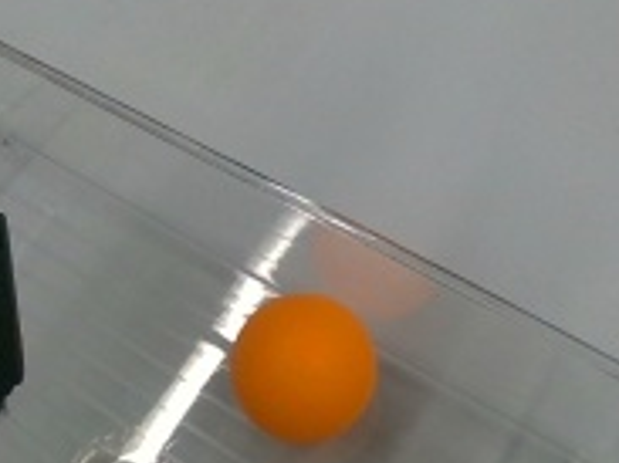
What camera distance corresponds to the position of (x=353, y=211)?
253 mm

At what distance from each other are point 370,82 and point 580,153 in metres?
0.080

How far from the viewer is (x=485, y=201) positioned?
24.8 cm

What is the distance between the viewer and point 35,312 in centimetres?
25.1

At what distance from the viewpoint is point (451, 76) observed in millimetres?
271

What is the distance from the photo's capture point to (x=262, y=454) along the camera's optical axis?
0.223 m

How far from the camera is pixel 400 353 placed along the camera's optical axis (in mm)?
230

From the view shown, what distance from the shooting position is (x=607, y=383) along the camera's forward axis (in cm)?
21.9

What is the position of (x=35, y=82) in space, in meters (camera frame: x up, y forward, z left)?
(0.060, 0.294, 0.111)

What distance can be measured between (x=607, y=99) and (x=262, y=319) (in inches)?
5.96

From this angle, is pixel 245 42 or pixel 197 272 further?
pixel 245 42

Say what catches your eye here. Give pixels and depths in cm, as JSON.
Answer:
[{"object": "small orange ball", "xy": [306, 366], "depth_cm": 19.0}]

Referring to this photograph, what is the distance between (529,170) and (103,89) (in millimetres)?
166

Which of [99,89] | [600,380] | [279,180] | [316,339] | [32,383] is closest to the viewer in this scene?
[316,339]

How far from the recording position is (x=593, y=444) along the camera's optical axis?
212 mm

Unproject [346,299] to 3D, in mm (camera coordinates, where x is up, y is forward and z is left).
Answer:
(-22, 239, -12)

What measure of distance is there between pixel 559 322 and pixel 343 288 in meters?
0.068

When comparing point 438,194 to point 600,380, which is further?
point 438,194
